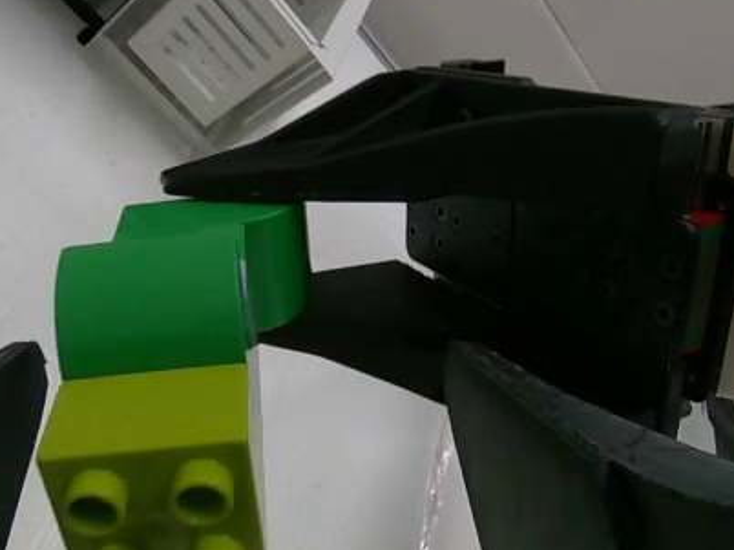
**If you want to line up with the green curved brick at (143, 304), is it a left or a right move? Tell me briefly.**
To center on the green curved brick at (143, 304), the arm must translate left.

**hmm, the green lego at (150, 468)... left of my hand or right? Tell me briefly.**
From the hand's current position, the green lego at (150, 468) is to the left.

